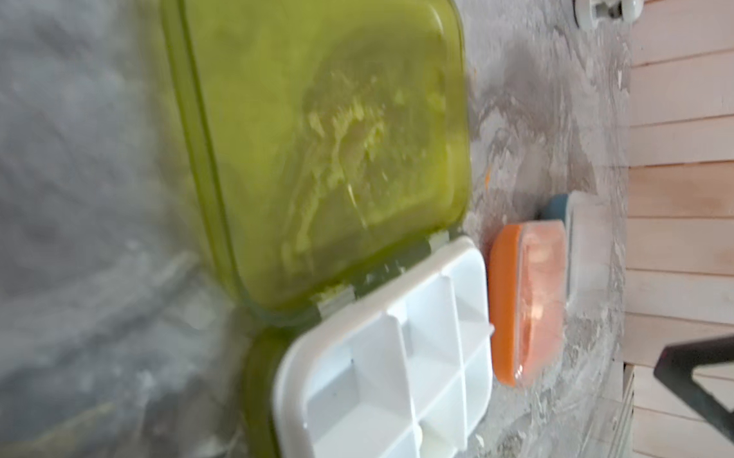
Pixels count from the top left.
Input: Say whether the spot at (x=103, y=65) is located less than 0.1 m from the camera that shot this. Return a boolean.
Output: true
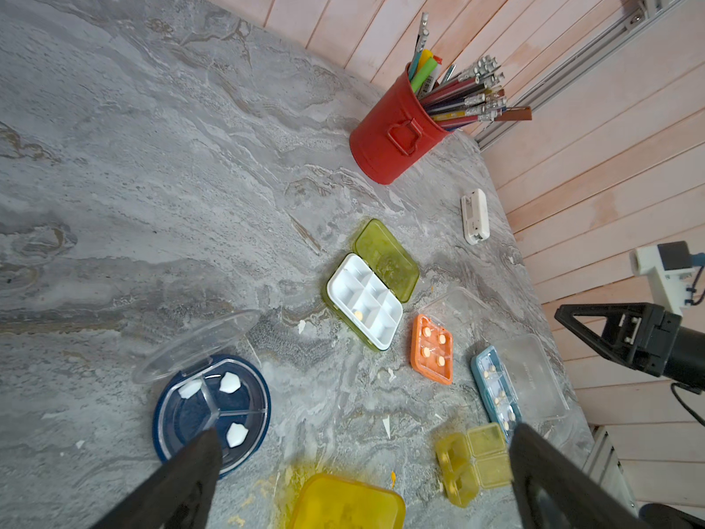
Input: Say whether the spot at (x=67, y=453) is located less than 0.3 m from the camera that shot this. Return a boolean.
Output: true
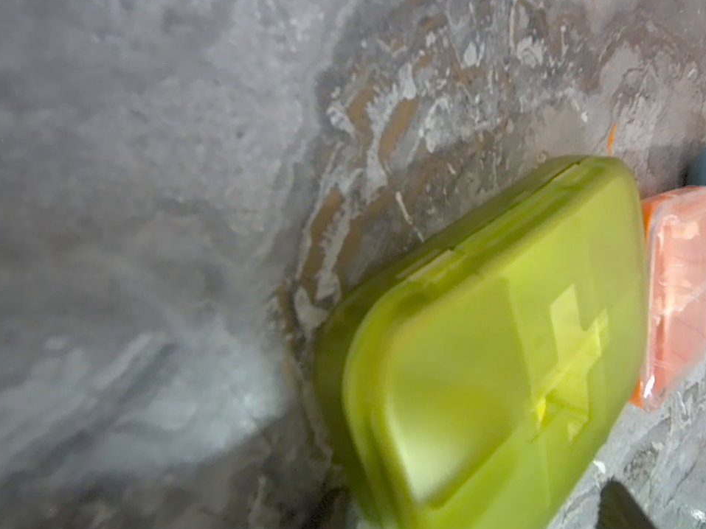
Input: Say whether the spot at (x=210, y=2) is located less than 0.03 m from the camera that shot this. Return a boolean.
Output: false
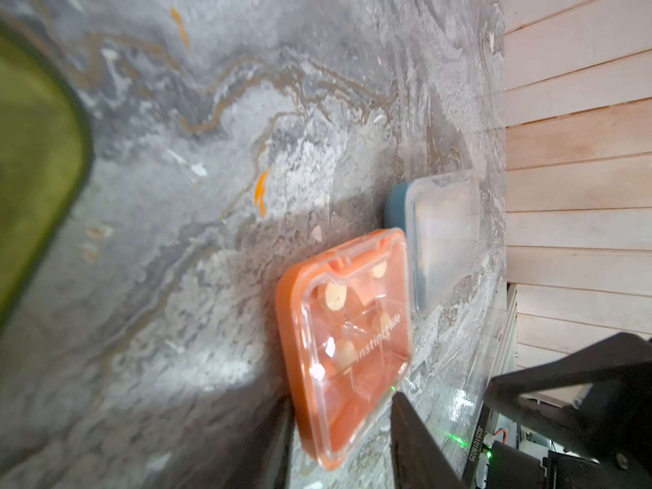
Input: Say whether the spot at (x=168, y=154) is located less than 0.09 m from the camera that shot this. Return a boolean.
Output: true
